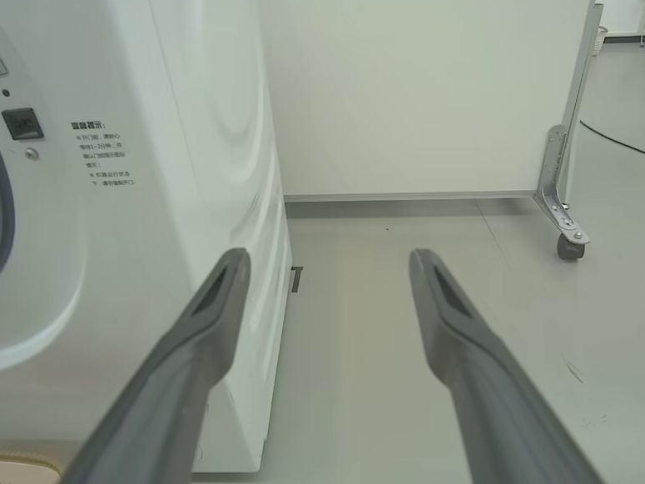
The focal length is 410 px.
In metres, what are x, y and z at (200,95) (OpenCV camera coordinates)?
(-0.108, -0.129, 0.356)

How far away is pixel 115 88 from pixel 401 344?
581 millimetres

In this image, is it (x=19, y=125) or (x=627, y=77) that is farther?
(x=627, y=77)

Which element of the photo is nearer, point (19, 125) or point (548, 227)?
point (19, 125)

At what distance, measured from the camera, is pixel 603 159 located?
1263mm

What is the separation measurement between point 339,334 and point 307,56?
0.522 m

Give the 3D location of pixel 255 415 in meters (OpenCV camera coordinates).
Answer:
(-0.083, 0.207, 0.486)

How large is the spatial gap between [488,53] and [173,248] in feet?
2.375

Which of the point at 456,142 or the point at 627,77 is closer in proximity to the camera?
the point at 456,142

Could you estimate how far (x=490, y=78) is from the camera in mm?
800

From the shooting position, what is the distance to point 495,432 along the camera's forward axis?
6.5 cm

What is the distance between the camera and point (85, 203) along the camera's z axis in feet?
0.929

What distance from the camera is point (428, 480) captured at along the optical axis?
50.5 cm

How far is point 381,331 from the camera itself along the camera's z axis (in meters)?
0.722

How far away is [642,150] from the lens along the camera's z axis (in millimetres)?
1289

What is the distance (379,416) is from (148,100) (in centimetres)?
50.7

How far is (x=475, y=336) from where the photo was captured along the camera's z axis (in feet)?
0.283

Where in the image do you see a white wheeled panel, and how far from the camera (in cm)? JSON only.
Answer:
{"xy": [563, 175], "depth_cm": 91.7}
